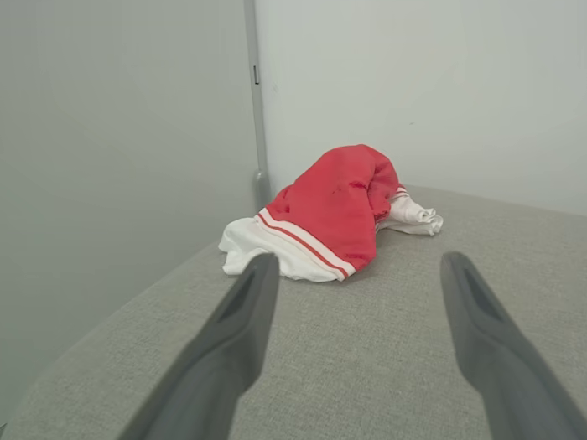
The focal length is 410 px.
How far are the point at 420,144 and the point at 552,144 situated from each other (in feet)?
0.762

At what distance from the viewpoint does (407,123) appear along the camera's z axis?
29.64 inches

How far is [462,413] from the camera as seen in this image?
0.751 ft

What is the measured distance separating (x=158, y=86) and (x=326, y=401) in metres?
0.590

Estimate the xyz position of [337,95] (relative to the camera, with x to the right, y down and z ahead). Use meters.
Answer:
(0.087, -0.246, 0.811)

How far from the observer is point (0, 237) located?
0.549 m

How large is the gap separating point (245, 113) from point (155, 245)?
0.320m

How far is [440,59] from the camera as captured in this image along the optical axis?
680mm

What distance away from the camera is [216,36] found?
771 millimetres

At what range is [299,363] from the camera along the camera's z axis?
0.283 metres

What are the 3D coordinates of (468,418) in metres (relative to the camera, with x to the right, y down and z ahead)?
(0.103, 0.119, 0.226)

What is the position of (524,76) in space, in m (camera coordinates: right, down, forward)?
(0.373, -0.237, 0.617)

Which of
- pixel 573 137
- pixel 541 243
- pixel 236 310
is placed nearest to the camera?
pixel 236 310

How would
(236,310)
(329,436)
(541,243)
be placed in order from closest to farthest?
(236,310) → (329,436) → (541,243)

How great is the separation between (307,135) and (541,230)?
1.849ft

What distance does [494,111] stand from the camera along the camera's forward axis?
0.660 metres

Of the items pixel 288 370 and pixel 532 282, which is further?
pixel 532 282

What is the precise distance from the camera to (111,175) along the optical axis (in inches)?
25.86

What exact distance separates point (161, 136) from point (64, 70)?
170 mm

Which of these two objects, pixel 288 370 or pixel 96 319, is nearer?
pixel 288 370

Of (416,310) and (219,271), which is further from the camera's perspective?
(219,271)

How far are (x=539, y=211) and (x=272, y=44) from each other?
0.614 metres

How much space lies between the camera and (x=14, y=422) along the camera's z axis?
12.27 inches
